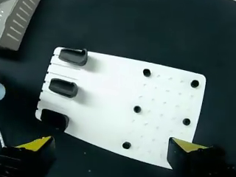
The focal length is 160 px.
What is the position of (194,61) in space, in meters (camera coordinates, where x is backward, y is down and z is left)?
(-0.242, -0.045, -0.133)

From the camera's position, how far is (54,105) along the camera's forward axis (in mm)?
285

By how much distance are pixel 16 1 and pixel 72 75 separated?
0.858 ft

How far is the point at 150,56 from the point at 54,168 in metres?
0.289

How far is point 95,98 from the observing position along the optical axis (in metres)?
0.267

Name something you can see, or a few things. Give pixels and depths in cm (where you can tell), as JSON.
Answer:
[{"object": "stands", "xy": [63, 87], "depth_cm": 25.1}, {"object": "grey slatted basket", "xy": [9, 11]}, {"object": "board", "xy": [94, 85], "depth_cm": 27.1}]

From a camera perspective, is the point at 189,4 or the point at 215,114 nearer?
the point at 215,114

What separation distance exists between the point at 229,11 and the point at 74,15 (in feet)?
1.147

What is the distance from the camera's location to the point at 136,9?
0.938ft

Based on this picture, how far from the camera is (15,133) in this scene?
0.312 meters

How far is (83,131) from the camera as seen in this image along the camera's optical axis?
263mm

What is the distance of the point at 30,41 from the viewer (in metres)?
0.349

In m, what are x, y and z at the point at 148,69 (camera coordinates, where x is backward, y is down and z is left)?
(-0.241, -0.029, -0.048)

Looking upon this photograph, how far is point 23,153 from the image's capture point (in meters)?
0.063

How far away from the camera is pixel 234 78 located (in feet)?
0.719

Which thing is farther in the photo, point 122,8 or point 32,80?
point 32,80

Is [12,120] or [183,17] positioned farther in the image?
[12,120]

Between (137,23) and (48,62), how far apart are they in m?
0.208
